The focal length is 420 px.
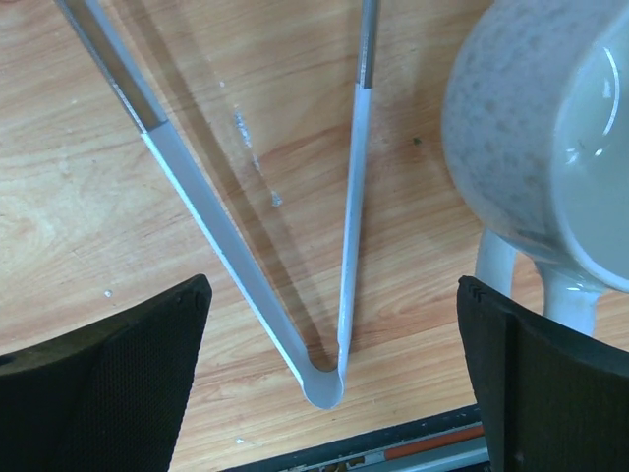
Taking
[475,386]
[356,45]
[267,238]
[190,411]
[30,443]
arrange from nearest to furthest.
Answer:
1. [30,443]
2. [475,386]
3. [356,45]
4. [267,238]
5. [190,411]

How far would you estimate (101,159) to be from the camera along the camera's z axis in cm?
18.3

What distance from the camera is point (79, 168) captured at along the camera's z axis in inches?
7.27

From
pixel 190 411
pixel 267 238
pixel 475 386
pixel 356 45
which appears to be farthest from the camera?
pixel 190 411

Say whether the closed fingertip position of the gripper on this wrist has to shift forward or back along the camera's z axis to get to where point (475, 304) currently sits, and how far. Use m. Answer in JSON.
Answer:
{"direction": "back", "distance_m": 0.025}

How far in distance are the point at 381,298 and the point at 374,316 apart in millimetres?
11

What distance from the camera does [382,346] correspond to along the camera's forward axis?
0.703 ft

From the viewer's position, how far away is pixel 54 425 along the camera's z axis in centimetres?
7.5

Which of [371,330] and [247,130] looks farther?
[371,330]

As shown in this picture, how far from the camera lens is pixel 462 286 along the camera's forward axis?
0.457 feet

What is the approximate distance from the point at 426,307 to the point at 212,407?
0.421 feet

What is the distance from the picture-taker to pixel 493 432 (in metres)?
0.11

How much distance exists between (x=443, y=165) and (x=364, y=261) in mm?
56

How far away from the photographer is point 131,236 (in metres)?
0.20

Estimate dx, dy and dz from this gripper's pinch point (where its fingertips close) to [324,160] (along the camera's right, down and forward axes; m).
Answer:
(-0.002, -0.050, 0.029)

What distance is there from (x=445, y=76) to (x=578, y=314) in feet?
0.33

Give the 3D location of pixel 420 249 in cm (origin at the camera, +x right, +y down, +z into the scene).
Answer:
(4.9, 0.6, 19.2)

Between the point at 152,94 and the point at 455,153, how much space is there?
0.381ft

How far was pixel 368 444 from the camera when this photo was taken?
0.797ft

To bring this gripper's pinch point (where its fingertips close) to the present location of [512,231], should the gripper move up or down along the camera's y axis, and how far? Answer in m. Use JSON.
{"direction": "up", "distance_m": 0.020}

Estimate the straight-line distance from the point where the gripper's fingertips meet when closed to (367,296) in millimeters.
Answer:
58

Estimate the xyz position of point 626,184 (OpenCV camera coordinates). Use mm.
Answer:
(116, -19, 146)

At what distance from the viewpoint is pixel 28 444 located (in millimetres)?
70

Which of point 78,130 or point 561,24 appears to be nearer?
point 561,24

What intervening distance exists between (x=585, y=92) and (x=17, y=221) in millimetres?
245

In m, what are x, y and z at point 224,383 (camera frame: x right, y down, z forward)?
(-0.047, 0.078, 0.228)
